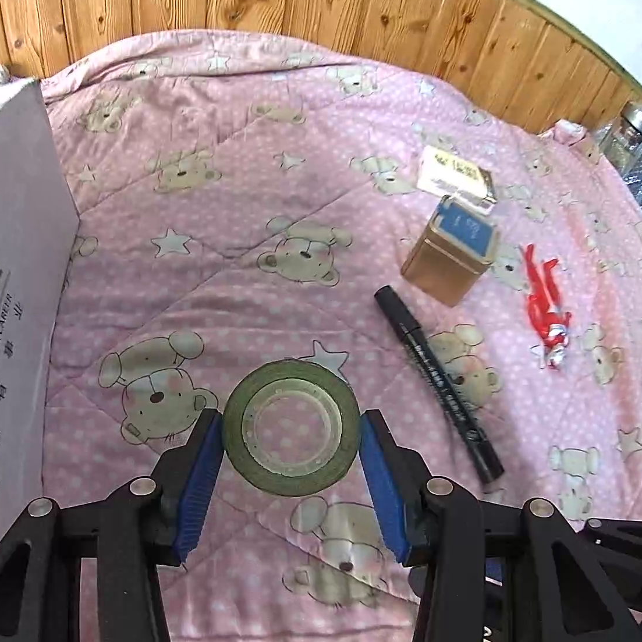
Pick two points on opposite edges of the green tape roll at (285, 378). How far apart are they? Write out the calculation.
Real size ≈ 5.0 cm
Edge pixels: (291, 359), (291, 496)
Size in pixels = 496 - 359 = 137 px
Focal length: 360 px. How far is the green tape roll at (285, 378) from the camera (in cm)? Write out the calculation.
Distance from the camera = focal length · real size / size in pixels = 360 · 5.0 / 137 = 13.1 cm
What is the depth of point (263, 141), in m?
0.29
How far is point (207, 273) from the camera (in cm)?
21.8
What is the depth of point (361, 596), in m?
0.14
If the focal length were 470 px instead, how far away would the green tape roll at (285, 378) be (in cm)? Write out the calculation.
Distance from the camera = focal length · real size / size in pixels = 470 · 5.0 / 137 = 17.2 cm
